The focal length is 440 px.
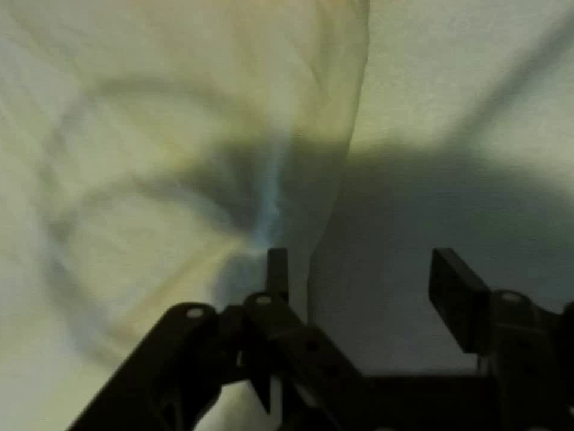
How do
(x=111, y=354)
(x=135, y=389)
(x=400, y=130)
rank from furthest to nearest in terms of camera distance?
(x=400, y=130) → (x=111, y=354) → (x=135, y=389)

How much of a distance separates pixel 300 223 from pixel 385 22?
0.490 feet

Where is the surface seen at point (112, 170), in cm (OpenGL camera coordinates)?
(-9.5, 2.5, -23.7)

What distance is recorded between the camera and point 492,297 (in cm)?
12.6

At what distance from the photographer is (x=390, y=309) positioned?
0.297m

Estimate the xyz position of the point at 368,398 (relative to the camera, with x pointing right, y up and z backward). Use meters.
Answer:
(0.014, -0.032, -0.078)

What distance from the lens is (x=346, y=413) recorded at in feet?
0.242

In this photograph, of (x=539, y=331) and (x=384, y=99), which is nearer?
(x=539, y=331)

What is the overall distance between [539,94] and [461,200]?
0.078 m

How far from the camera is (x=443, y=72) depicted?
27.9 cm

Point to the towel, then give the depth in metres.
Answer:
(482, 90), 0.276 metres

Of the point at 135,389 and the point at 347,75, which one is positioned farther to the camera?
the point at 347,75

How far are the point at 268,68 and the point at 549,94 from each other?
174 mm

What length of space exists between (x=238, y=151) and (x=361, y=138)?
99 mm

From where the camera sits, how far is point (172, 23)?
0.762ft

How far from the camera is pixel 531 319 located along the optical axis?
0.113 m

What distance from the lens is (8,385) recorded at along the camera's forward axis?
0.258 metres

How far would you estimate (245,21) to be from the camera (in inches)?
9.02

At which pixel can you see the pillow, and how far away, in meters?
(16, 149), 0.248 meters
